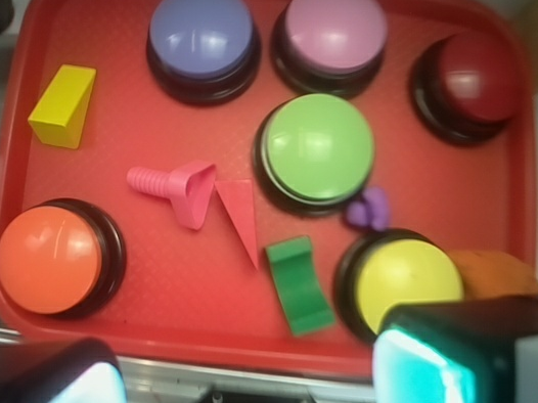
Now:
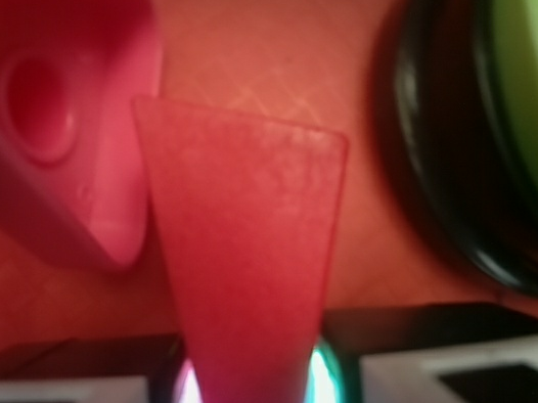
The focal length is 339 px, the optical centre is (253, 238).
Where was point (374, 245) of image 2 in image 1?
[262, 201]
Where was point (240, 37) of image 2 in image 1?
[218, 143]
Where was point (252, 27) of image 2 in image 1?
[221, 139]
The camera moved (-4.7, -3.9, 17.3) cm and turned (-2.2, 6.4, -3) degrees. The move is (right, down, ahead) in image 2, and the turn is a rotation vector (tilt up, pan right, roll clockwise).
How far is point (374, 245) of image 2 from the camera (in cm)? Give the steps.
Match in image 1: (262, 201)
Lens distortion: small
With the camera's turn undone = (262, 201) rotated by (2.2, -6.4, 3) degrees = (226, 187)
Shift in x = 226 - 374 = -148 px
Pixels from centre = 226 - 253 = -27 px
Depth = (focal length * move right - pixels from centre * move ahead) / shift = (339 * (-4.7) - (-27) * 17.3) / (-148) = (-1593.3 - (-467.1)) / (-148) = -1126.2 / (-148) = 7.6 cm
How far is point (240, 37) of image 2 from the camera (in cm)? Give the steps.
Match in image 1: (218, 143)
Lens distortion: too large to triangulate
Depth by eye: about 7.2 cm
